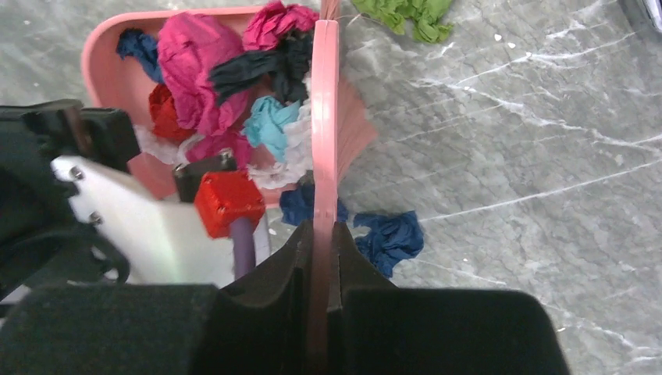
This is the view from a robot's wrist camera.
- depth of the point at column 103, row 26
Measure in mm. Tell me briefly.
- The depth of the point at column 103, row 26 is 209mm.
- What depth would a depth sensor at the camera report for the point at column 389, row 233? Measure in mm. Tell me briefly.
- From the lens, the point at column 389, row 233 is about 275mm away.
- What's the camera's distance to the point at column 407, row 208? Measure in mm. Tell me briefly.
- The point at column 407, row 208 has a depth from the camera of 279mm.
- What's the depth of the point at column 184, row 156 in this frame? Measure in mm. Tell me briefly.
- The distance from the camera to the point at column 184, row 156 is 247mm.
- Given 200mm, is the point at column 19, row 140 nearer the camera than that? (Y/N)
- Y
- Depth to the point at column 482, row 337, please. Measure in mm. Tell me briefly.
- Along the camera's viewing axis, the point at column 482, row 337 is 31mm out.
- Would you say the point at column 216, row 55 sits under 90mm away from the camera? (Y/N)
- N
